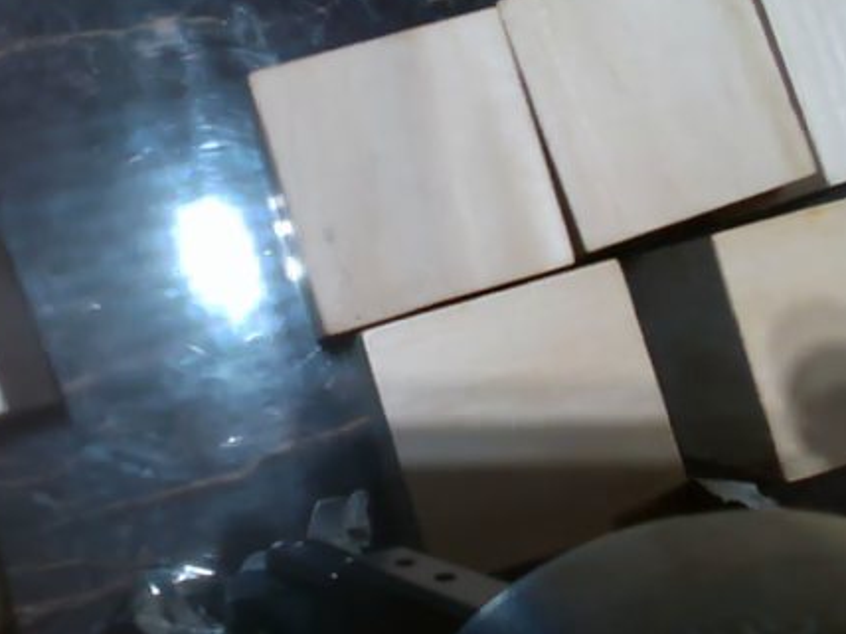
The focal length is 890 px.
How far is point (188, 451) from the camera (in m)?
0.246
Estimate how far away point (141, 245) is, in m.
0.247
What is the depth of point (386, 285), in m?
0.195
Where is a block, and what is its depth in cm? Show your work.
Position in the image: (414, 174)
Endpoints: (374, 40), (450, 300)
Size in pixels = sqrt((450 - 374)**2 + (300 - 40)**2) = 271 px
Actual size ~ 6.0 cm
Depth = focal length * actual size / size in pixels = 890 * 6.0 / 271 = 19.7 cm
